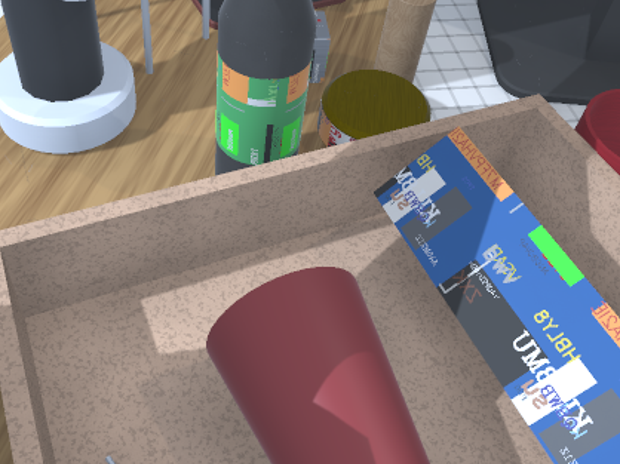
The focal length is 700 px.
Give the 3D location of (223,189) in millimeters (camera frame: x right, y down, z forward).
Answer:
(-52, -25, 409)

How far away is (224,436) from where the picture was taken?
0.393 meters

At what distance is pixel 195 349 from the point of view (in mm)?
423

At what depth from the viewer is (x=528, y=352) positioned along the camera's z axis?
0.365 metres

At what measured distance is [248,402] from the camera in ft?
1.137

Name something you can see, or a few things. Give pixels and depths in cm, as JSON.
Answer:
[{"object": "bottle", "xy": [266, 24], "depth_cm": 38.8}, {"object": "can", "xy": [368, 105], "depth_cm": 53.0}, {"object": "cup", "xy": [321, 396], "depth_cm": 32.6}]

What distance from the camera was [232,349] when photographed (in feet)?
1.154

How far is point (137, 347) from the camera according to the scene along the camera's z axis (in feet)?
1.373

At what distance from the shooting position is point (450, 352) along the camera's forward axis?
0.443 metres

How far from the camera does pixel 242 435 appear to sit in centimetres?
39.4

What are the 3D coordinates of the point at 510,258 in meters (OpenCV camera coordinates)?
(0.107, 0.014, 0.384)
